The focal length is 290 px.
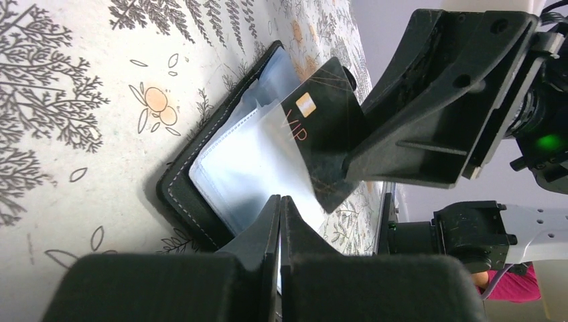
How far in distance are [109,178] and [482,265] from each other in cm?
41.6

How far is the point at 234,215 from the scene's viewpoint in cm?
12.7

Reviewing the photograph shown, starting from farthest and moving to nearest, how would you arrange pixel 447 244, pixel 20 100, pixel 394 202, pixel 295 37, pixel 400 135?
1. pixel 394 202
2. pixel 447 244
3. pixel 295 37
4. pixel 400 135
5. pixel 20 100

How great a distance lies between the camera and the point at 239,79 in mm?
163

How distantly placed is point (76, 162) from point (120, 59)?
4.0cm

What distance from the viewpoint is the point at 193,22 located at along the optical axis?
5.35 inches

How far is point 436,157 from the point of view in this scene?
179mm

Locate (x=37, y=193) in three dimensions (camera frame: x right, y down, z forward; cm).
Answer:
(-6.3, 0.8, 7.3)

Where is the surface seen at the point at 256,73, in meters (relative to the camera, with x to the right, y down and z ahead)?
(-0.017, -0.053, 0.169)

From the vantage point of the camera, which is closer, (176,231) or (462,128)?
(176,231)

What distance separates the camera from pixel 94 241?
0.083 metres

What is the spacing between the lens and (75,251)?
78 mm

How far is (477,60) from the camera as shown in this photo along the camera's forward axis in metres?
0.149

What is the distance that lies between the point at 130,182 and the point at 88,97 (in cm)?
2.9

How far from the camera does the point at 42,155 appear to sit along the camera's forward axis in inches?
2.96

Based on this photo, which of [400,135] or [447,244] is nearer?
[400,135]

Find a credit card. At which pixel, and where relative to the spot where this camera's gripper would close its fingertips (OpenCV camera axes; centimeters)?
(318, 124), offset (2.0, -4.0, 0.3)

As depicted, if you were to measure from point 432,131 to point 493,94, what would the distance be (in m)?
0.035
